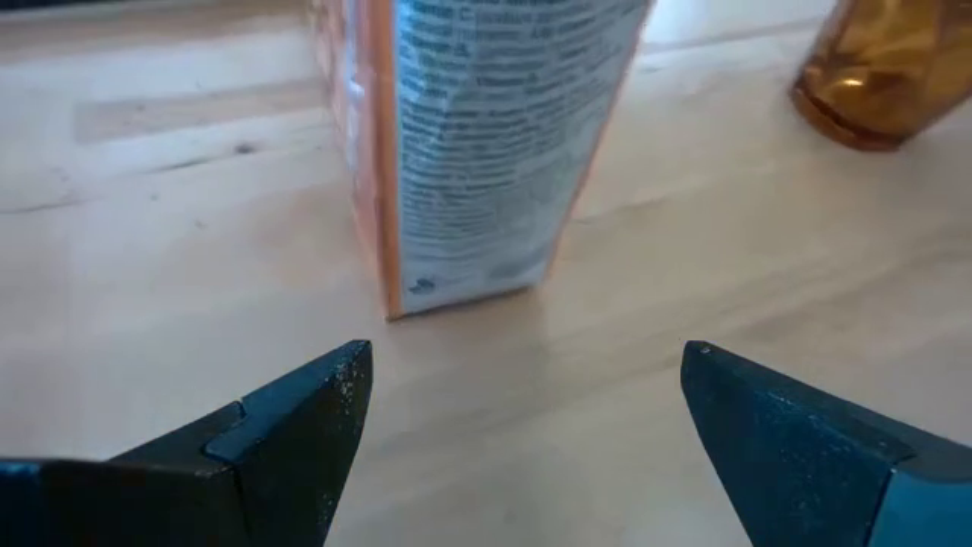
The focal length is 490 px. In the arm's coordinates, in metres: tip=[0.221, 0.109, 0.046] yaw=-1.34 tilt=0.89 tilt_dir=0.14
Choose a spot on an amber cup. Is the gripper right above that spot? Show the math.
Amber cup: at (886, 73)
Going straight down, the gripper lands at: (499, 433)
Gap right in the image: about 0.166 m
Gap up in the image: about 0.145 m
Image right, in the arm's axes = (cos(yaw), sin(yaw)) = (cos(-1.34), sin(-1.34)) = (0.229, -0.973)
Image up, in the arm's axes = (-sin(yaw), cos(yaw)) = (0.973, 0.229)
Move = gap right * image right + gap up * image up = 0.166 * (0.229, -0.973) + 0.145 * (0.973, 0.229) = (0.179, -0.128) m
Target = tip + move = (0.221, 0.109) + (0.179, -0.128) = (0.400, -0.019) m
Distance to move = sqrt(0.179^2 + (-0.128)^2) = 0.220 m
Lined up (within 0.02 m)? 0.220 >= 0.02, so no
